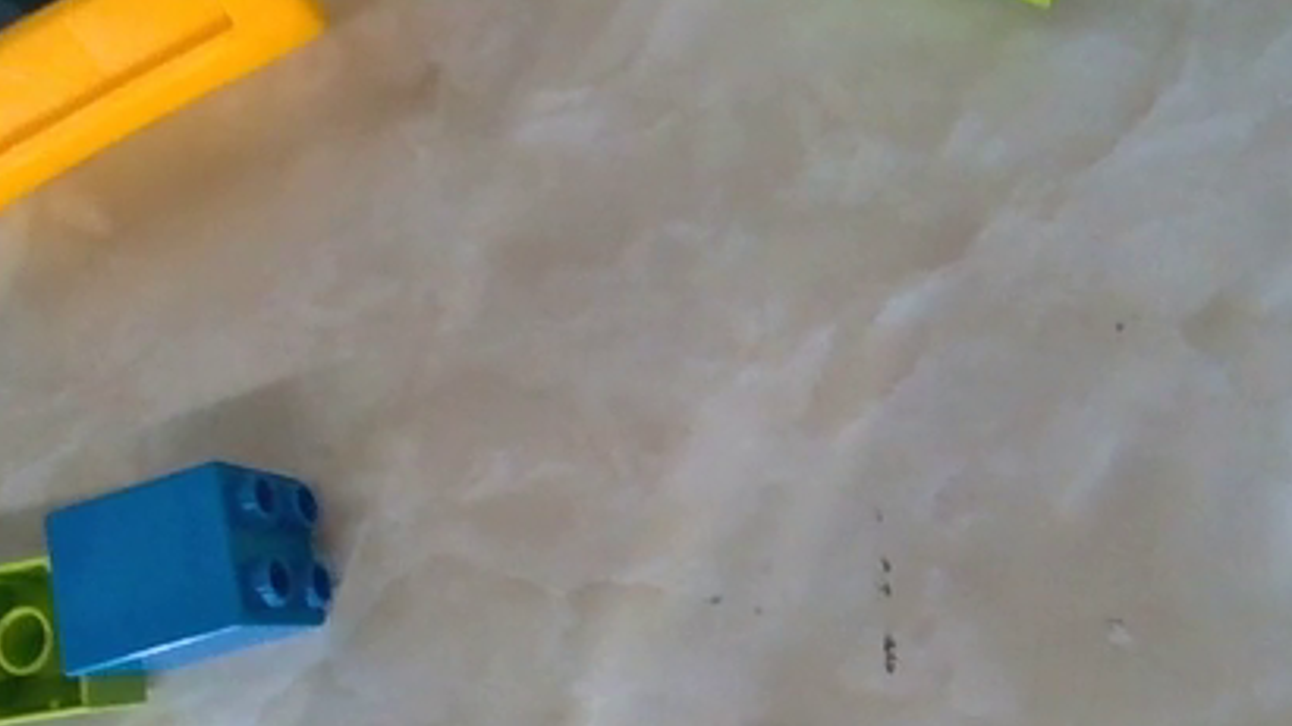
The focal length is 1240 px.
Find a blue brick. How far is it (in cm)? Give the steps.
Location: (180, 570)
Endpoints: (54, 602), (311, 532)
Apparent span = sqrt((311 - 54)**2 + (602 - 532)**2) = 266 px
Real span ~ 4.9 cm
Depth = focal length * real span / apparent span = 1240 * 4.9 / 266 = 22.8 cm
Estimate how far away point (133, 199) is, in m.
0.28
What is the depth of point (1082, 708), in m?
0.22
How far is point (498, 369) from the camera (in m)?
0.25
